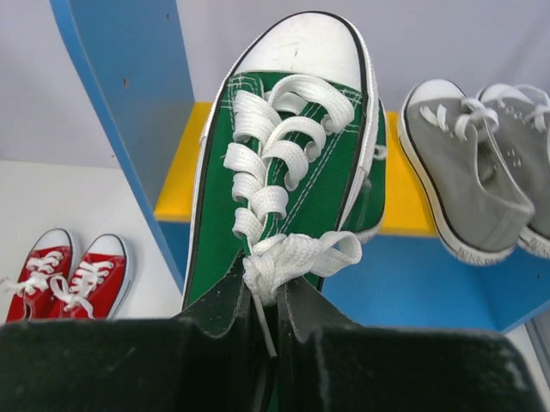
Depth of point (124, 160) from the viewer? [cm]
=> I'd say 28.5 centimetres.
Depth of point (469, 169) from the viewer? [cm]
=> I'd say 31.6 centimetres.
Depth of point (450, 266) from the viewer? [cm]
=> I'd say 60.8 centimetres.
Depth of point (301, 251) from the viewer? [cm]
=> I'd say 10.7 centimetres.
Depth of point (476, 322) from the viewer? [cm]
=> I'd say 54.3 centimetres.
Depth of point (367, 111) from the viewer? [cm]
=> I'd say 15.9 centimetres.
